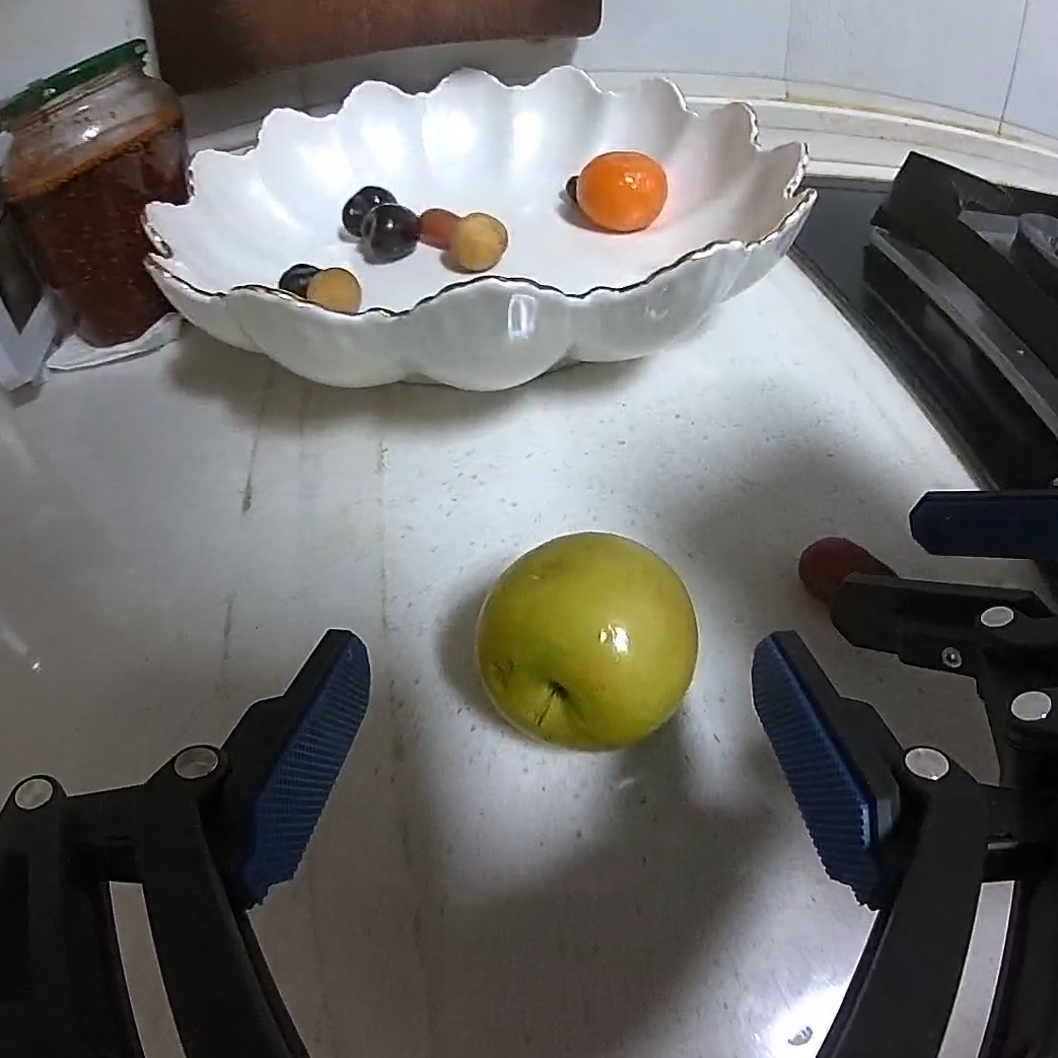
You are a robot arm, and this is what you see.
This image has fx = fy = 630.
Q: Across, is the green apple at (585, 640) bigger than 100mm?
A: no
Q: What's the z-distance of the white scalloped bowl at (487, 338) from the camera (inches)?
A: In camera coordinates, the white scalloped bowl at (487, 338) has a depth of 6.4in.
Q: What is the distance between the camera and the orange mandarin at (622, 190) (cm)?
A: In this image, the depth of the orange mandarin at (622, 190) is roughly 27.4cm.
